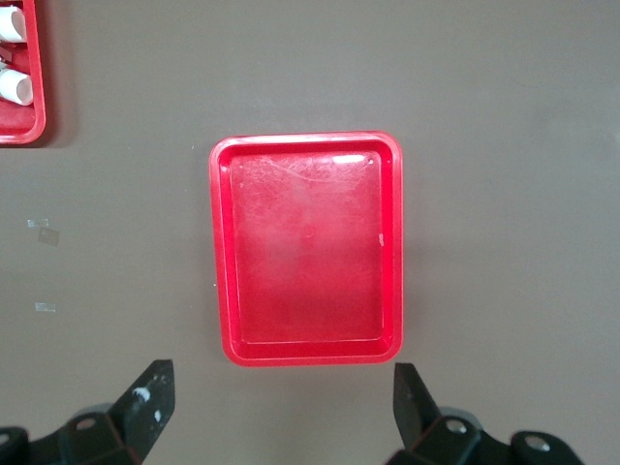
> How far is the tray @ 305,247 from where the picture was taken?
22.1 inches.
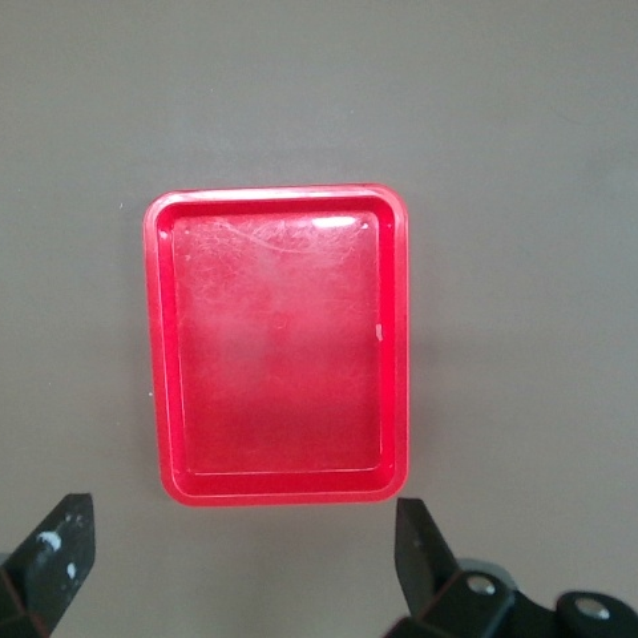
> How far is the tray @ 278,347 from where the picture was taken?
22.1 inches.
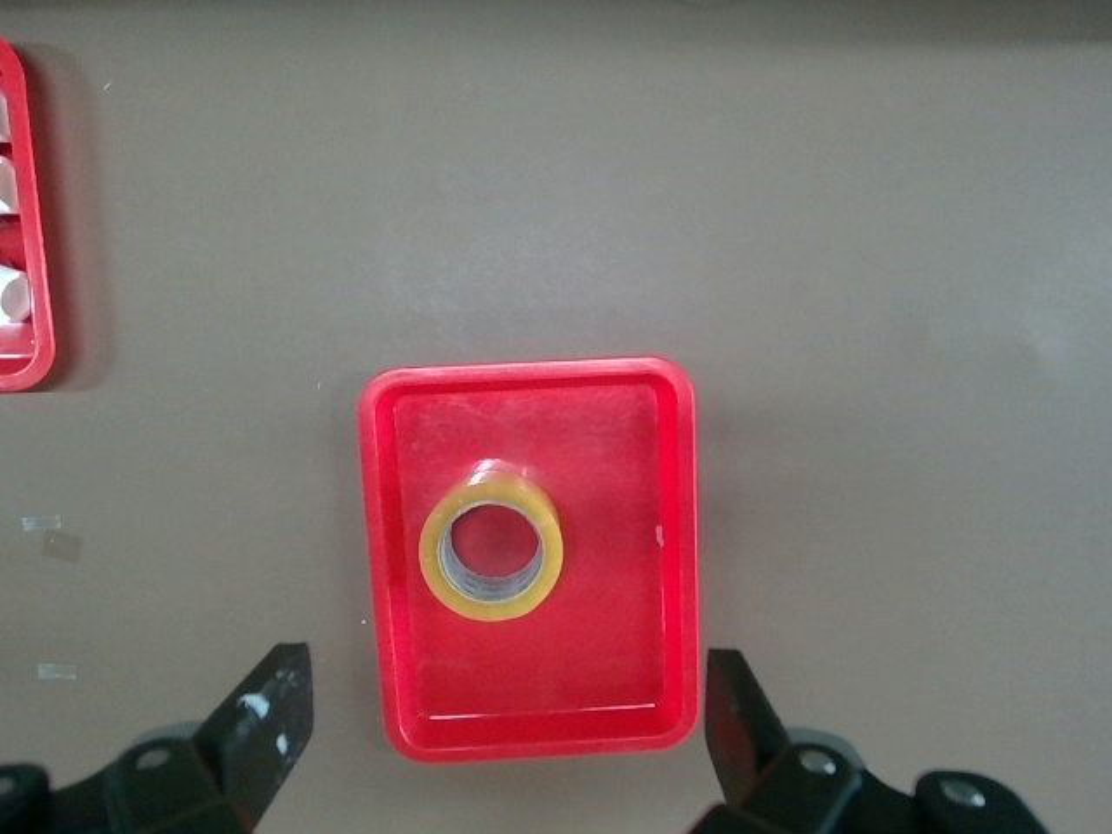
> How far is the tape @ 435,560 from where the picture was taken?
20.3 inches.
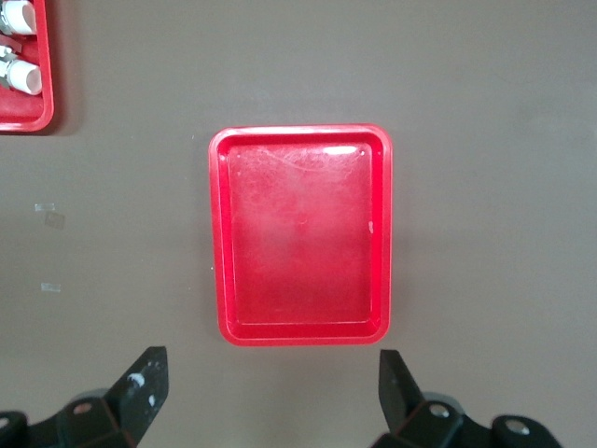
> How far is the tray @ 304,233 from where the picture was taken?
22.3 inches.
